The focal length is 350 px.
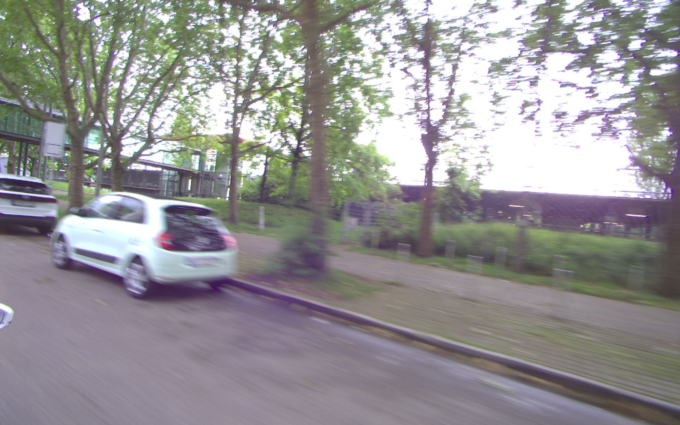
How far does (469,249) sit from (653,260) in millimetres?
6567

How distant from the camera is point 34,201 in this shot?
9.85 meters

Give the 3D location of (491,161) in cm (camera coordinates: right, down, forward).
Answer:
(742, -290, 1734)

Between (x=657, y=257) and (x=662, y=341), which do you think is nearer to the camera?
(x=662, y=341)

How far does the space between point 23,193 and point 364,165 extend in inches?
736

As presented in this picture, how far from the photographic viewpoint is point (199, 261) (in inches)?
221

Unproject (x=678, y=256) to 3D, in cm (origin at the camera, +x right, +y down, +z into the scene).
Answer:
(934, 92, 970)

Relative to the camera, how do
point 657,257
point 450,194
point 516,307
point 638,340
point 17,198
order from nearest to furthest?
point 638,340 → point 516,307 → point 17,198 → point 657,257 → point 450,194

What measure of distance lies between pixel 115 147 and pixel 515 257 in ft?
88.2

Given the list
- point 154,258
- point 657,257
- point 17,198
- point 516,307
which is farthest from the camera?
point 657,257

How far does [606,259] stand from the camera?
43.5 ft

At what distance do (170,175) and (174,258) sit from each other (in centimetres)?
5197

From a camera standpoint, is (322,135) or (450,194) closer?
(322,135)

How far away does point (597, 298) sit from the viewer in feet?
30.0

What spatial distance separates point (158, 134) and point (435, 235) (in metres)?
28.3

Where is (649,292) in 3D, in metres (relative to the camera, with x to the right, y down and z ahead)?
(8.98, 1.98, 10.20)

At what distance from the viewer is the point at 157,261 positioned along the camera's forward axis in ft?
16.9

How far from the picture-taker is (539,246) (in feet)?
48.4

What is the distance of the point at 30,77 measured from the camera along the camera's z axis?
14005 millimetres

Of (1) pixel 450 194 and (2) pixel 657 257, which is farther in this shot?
(1) pixel 450 194

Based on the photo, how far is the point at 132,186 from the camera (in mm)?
61546

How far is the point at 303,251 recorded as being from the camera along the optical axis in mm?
7170

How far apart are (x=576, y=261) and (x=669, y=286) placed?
11.8ft
